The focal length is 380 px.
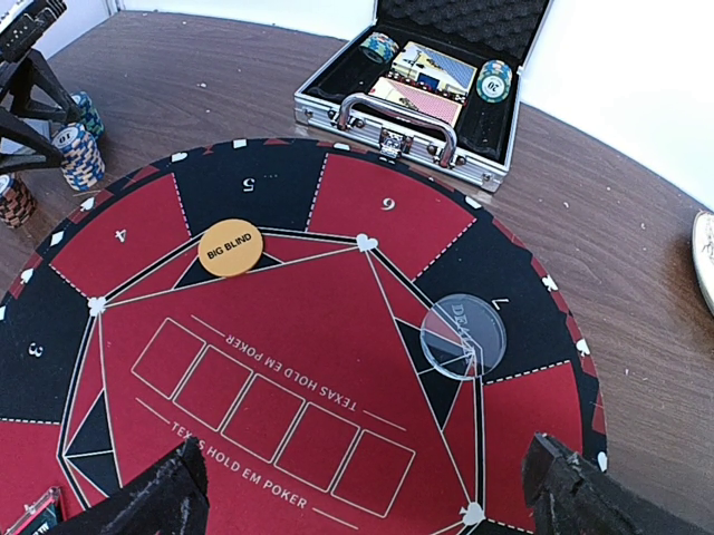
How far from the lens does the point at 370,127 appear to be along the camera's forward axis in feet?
1.064

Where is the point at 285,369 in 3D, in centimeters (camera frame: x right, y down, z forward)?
(-4.8, 6.6, 22.7)

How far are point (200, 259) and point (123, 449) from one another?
14.3 centimetres

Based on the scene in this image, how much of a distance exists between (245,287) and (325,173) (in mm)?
121

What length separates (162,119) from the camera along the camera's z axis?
0.337m

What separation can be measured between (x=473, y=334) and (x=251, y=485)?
171mm

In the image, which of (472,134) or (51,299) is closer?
(51,299)

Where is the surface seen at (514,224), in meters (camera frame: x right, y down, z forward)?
(0.135, -0.035, 0.316)

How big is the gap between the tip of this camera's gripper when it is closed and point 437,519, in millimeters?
144

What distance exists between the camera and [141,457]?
0.603 ft

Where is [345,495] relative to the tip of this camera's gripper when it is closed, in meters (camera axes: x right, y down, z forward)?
(-0.012, 0.080, 0.100)

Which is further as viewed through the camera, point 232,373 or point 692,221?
point 692,221

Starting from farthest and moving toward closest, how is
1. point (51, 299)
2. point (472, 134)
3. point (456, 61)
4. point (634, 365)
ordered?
1. point (456, 61)
2. point (472, 134)
3. point (634, 365)
4. point (51, 299)

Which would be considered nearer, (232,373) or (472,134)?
(232,373)

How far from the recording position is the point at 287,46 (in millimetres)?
432

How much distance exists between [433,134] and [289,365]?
220 mm

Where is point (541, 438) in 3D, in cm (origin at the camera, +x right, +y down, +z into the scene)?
(4.8, 4.7, 8.7)

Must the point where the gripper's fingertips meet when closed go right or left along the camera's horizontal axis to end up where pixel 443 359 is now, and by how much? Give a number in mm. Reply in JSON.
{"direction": "right", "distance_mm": 51}

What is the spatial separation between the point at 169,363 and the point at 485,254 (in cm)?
24.6

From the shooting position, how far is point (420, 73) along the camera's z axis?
37.9cm

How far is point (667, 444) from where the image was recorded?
22.1cm

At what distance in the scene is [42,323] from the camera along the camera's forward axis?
0.213m

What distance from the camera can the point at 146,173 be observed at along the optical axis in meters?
0.295

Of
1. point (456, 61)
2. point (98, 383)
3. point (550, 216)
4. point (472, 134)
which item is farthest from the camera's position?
point (456, 61)

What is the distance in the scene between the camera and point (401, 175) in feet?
1.058

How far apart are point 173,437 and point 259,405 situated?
0.059 metres

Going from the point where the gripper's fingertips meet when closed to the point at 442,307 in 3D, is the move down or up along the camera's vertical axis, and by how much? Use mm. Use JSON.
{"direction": "up", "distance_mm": 25}
